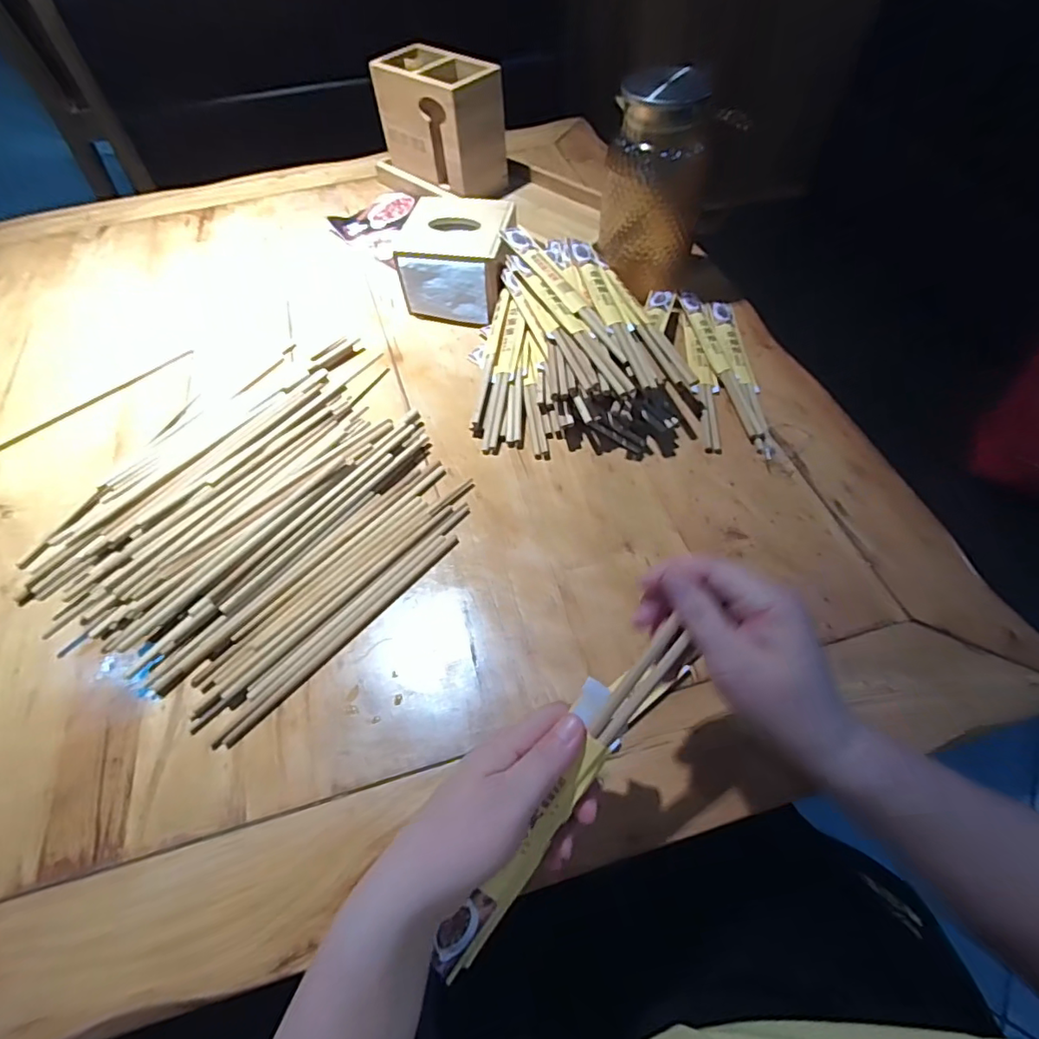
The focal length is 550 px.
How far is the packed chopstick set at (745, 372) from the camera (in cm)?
60.3
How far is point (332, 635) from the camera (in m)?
0.449
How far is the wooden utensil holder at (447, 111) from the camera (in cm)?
81.1
